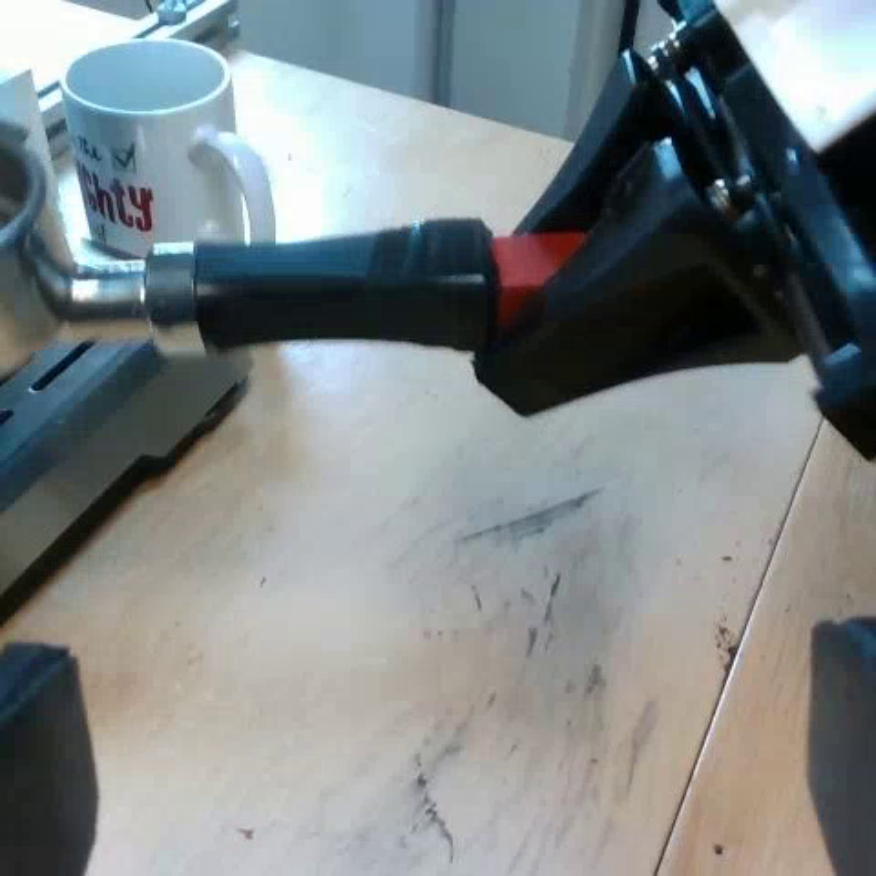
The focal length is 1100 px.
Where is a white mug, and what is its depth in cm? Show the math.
Position in the image: (154, 137)
Edge pixels: (77, 166), (234, 133)
Span in pixels = sqrt((234 - 77)**2 + (166 - 133)**2) = 160 px
Real span ~ 8.1 cm
Distance from the camera = focal length * real span / span in pixels = 1100 * 8.1 / 160 = 55.7 cm
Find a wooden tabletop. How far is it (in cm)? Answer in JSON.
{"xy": [519, 603], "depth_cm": 43.6}
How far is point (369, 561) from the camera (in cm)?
44.8
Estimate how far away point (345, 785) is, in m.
0.377
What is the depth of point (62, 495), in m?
0.415
